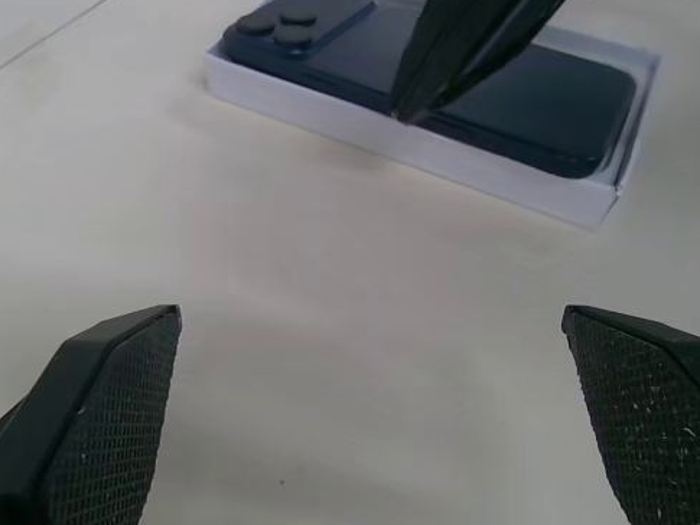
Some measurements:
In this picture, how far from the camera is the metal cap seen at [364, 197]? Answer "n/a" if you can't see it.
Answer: n/a
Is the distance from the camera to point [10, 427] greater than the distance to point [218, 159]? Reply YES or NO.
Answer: NO.
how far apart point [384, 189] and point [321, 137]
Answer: Estimated: 1.5in.
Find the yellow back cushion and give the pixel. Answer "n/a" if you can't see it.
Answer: n/a
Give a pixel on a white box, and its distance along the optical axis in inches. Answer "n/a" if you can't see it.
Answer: [435, 156], 8.4in
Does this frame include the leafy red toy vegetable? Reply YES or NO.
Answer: NO.
